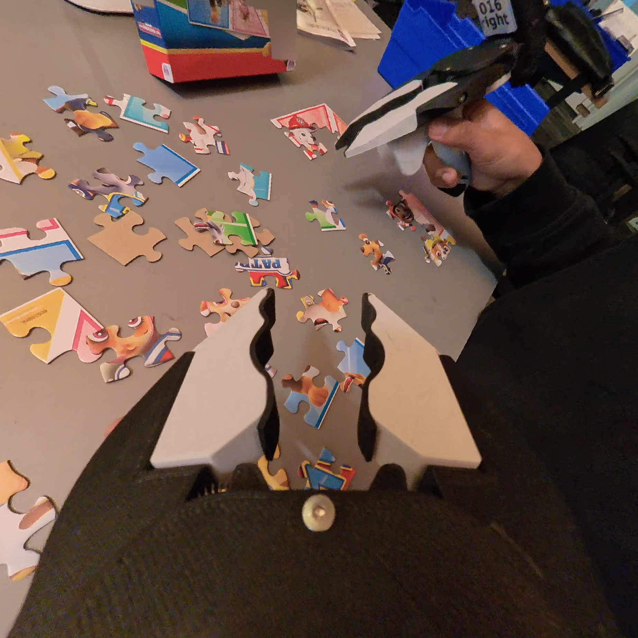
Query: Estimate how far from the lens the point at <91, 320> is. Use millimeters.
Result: Maybe 183 mm.
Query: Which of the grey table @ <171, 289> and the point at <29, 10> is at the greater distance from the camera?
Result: The point at <29, 10>, it's more distant.
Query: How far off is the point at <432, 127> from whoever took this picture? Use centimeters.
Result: It's about 25.1 cm away.
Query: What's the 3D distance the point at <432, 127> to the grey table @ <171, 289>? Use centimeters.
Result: My estimate is 26.3 cm.
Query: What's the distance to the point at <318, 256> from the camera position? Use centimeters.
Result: About 28.6 cm from the camera.
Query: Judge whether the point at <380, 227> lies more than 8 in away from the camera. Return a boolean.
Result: true
